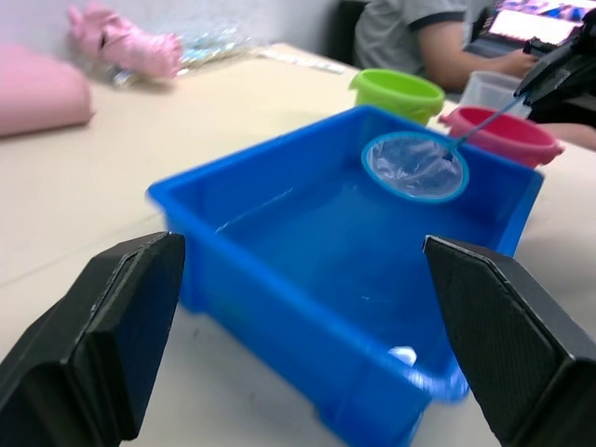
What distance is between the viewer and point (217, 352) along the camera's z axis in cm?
21.8

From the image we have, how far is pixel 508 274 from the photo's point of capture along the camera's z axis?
0.223ft

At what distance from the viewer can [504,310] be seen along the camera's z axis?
0.213 feet

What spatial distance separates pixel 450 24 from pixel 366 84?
67.3cm

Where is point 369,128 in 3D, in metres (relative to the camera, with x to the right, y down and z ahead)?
(0.085, -0.104, 0.417)

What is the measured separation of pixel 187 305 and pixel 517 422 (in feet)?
0.660

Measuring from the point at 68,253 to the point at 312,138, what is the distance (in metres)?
0.217

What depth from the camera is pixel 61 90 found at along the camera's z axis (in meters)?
0.419

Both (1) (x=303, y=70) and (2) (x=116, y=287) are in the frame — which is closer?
(2) (x=116, y=287)

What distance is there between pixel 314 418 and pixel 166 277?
0.153 meters

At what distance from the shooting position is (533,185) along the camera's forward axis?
0.309m

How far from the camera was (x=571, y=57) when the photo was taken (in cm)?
25.1

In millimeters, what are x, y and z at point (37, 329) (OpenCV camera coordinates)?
(-39, 16, 56)

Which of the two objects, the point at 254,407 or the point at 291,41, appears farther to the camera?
the point at 291,41

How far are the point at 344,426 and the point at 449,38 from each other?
1.023 metres

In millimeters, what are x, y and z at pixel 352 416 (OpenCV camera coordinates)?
(28, 95, 177)

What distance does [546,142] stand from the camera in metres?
0.425

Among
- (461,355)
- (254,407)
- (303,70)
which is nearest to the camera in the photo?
(461,355)

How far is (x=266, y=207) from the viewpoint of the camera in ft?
1.045

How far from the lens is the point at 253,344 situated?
0.696 feet

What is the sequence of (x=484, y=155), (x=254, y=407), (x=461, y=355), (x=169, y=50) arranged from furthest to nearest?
(x=169, y=50) > (x=484, y=155) > (x=254, y=407) > (x=461, y=355)

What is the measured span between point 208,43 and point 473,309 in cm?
80.4

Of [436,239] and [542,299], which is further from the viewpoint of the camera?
[436,239]
